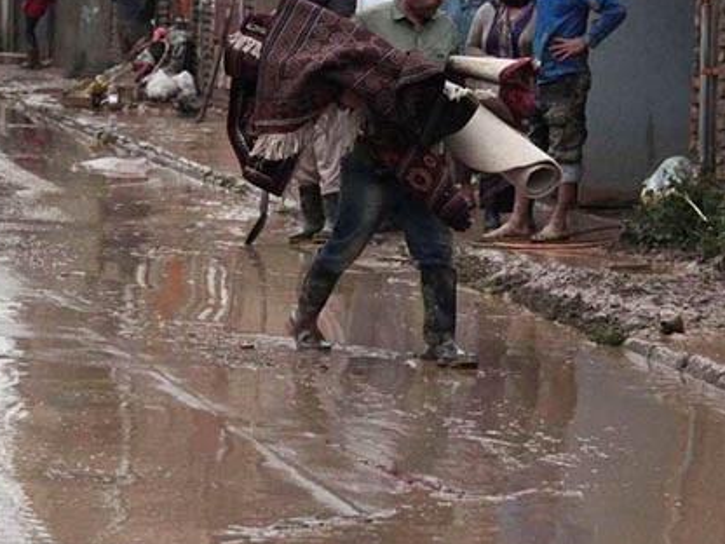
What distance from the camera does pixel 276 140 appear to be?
31.6 feet

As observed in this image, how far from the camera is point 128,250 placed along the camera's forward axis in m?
12.9

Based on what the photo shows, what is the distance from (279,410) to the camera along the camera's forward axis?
330 inches

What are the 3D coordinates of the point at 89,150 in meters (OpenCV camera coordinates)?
(-2.41, -1.07, 19.89)

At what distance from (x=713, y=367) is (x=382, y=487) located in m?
2.65

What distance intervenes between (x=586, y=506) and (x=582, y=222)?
7273 mm

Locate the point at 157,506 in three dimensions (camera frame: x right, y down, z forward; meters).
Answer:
(-0.62, 0.71, 6.84)

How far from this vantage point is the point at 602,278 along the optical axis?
1165 cm

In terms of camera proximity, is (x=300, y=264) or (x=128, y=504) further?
(x=300, y=264)

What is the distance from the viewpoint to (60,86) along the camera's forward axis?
2905 cm

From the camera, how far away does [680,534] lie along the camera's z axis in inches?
269

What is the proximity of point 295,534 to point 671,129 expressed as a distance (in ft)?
30.7

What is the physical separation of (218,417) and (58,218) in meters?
6.26

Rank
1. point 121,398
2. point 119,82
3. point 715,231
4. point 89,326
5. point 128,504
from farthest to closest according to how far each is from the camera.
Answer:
point 119,82
point 715,231
point 89,326
point 121,398
point 128,504

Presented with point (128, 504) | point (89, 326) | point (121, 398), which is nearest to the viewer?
point (128, 504)

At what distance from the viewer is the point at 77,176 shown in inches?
680

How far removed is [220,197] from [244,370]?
705 cm

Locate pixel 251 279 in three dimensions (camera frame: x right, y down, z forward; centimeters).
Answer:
(-59, 4, 1192)

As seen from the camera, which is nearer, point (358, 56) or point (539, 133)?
point (358, 56)

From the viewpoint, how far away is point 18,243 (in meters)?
12.8

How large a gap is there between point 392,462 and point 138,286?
4075 millimetres

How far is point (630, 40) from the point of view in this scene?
15.4 metres

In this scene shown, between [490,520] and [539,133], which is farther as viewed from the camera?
[539,133]
